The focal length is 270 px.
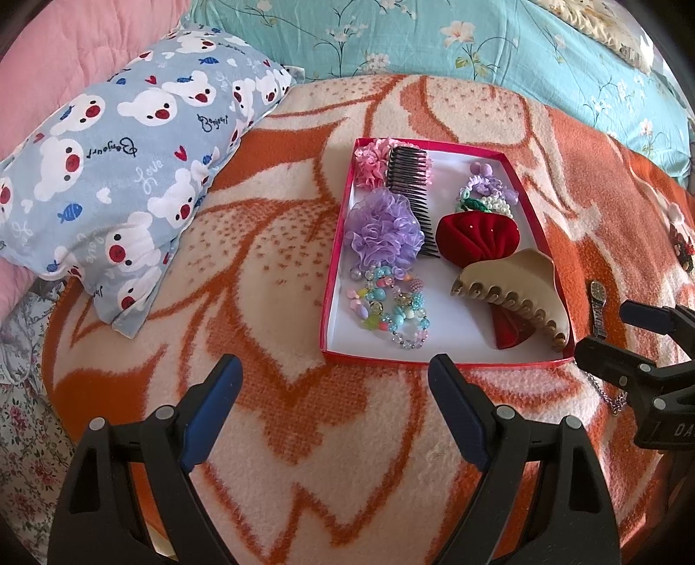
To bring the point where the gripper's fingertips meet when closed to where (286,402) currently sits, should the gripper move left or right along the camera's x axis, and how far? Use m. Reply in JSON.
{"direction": "left", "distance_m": 0.035}

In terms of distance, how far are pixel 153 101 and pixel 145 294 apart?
0.231 metres

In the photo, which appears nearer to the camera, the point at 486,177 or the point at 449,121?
the point at 486,177

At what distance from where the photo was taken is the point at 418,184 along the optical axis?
26.9cm

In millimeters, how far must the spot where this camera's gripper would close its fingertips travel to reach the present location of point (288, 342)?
90

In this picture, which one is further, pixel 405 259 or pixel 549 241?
pixel 549 241

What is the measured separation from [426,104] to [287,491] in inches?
21.45

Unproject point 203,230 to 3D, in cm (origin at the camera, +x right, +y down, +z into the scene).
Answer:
(-16.2, -6.7, 30.1)

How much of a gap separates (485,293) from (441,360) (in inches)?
4.41

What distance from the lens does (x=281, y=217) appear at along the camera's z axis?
294 millimetres

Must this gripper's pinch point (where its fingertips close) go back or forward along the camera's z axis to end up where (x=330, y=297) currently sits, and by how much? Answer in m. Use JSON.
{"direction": "forward", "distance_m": 0.077}

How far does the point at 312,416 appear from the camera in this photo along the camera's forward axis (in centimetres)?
17.5

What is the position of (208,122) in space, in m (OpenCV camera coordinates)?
(-0.164, -0.211, 0.276)

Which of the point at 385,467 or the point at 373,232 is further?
the point at 373,232

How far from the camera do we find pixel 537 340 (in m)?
0.182

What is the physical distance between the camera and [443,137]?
34.0 cm

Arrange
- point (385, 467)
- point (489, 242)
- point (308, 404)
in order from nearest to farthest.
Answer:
point (385, 467) → point (308, 404) → point (489, 242)

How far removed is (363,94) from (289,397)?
0.479 metres

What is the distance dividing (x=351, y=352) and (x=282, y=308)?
7.2 centimetres

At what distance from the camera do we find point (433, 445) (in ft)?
0.496

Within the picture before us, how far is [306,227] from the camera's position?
281 mm

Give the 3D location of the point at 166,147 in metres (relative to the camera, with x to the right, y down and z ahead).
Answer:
(-0.190, -0.155, 0.230)

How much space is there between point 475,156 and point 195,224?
0.392 meters

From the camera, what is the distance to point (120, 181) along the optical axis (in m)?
0.195

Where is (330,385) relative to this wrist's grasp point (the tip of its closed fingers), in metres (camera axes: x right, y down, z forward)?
(-0.002, 0.040, 0.057)

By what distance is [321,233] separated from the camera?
275 mm

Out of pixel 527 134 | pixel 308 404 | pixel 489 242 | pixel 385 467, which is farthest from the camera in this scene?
pixel 527 134
